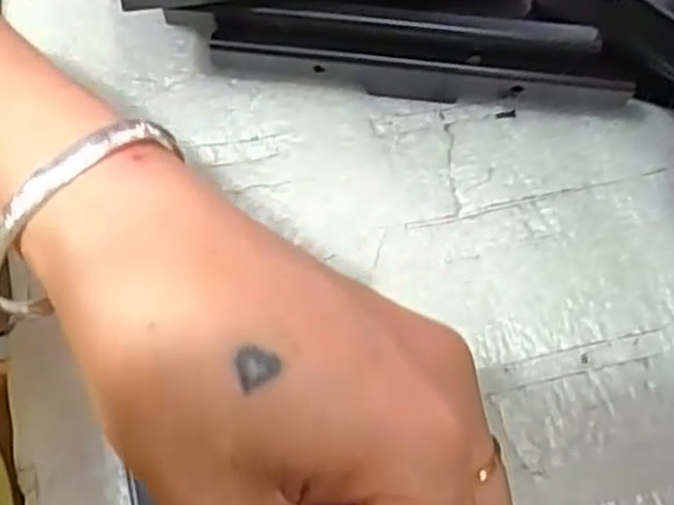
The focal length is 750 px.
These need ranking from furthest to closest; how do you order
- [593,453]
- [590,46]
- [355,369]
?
[590,46], [593,453], [355,369]

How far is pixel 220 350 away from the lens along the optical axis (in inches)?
5.56

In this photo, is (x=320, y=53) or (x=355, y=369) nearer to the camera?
(x=355, y=369)

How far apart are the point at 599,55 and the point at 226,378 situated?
21.7cm

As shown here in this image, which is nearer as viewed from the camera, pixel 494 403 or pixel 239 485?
pixel 239 485

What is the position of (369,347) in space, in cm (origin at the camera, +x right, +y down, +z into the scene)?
(0.6, 1.8, 14.6)

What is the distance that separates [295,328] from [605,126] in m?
0.224

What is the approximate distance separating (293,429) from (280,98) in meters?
0.201

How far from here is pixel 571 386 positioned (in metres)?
0.270

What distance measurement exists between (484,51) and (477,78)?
0.011 m

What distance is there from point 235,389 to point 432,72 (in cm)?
19.5

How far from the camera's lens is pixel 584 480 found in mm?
256

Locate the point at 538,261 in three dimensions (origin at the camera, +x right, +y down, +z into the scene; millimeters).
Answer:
(76, 3, 290)

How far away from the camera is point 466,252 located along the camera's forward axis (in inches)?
11.41

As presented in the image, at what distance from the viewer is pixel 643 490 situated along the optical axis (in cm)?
25.6

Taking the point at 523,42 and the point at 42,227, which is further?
the point at 523,42

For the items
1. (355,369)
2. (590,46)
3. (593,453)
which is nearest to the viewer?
(355,369)

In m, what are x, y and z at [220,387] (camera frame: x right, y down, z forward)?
(-0.022, 0.025, 0.140)

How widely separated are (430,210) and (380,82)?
5.7 cm

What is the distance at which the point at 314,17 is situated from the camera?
28.5 centimetres

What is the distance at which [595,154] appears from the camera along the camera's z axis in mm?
314

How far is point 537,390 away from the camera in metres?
0.269

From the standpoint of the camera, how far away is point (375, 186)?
29.9 cm
